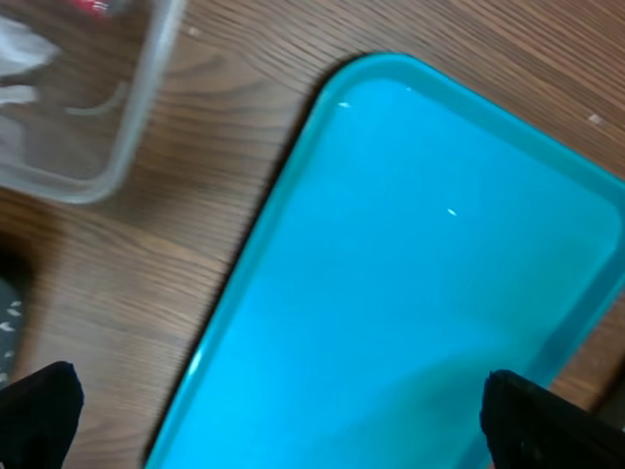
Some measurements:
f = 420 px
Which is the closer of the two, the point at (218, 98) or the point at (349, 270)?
The point at (218, 98).

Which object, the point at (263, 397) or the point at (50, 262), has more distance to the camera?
The point at (263, 397).

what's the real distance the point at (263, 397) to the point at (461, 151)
About 24.2 cm.

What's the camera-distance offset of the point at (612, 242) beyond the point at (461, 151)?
About 5.7 cm.

